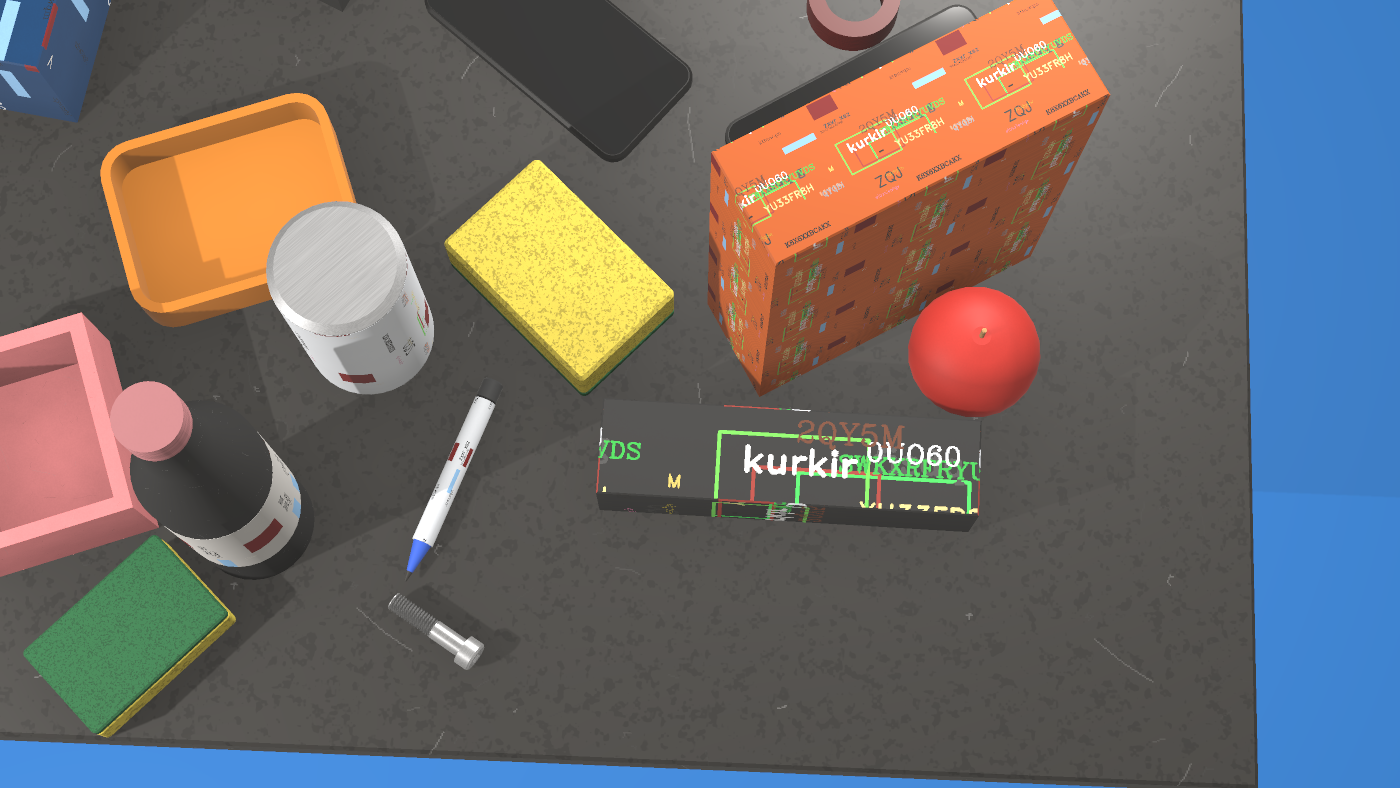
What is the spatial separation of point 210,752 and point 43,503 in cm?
74.7

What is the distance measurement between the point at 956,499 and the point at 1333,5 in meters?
1.091

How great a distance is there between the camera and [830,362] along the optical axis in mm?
1142

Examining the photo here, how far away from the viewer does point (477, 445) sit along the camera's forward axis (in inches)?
44.32

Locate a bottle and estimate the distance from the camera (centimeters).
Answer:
(213, 481), 95.6 centimeters

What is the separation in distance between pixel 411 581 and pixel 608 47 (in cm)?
30.4

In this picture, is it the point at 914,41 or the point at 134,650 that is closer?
the point at 134,650

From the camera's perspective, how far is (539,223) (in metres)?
1.123

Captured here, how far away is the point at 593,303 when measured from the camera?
1.113m

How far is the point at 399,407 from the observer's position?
3.725ft

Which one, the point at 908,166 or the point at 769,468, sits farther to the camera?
the point at 769,468

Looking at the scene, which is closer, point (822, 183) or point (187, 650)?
point (822, 183)

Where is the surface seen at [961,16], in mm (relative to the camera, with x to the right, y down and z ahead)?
(141, -203, 1181)

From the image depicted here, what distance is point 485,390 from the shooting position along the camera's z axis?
44.35 inches

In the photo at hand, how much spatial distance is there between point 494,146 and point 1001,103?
336mm

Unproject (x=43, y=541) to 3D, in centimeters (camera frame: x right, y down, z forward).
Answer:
(-32.2, 7.2, 107.5)

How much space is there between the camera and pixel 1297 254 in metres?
1.931

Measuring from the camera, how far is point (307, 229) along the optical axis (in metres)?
1.031

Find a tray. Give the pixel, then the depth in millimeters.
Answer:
[218,203], 1159 millimeters
